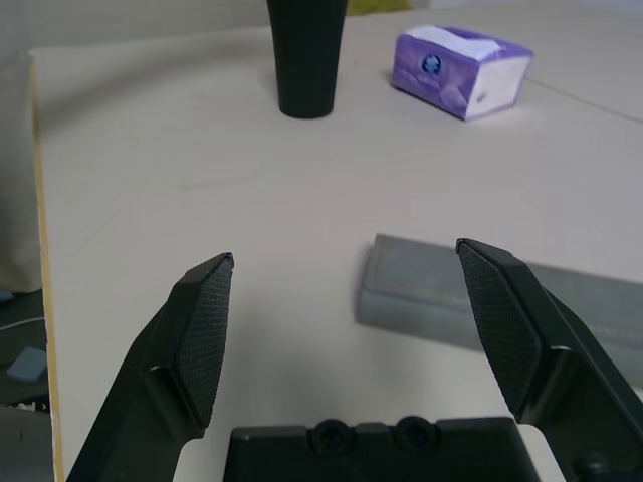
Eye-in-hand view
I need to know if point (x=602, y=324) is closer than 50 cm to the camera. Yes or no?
yes
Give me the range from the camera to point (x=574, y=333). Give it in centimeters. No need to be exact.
Point (x=574, y=333) sits about 8 cm away.
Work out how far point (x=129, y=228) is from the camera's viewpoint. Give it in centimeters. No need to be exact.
Depth: 28 cm.
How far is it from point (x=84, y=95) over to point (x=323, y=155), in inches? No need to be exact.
Roughly 12 in in a straight line.
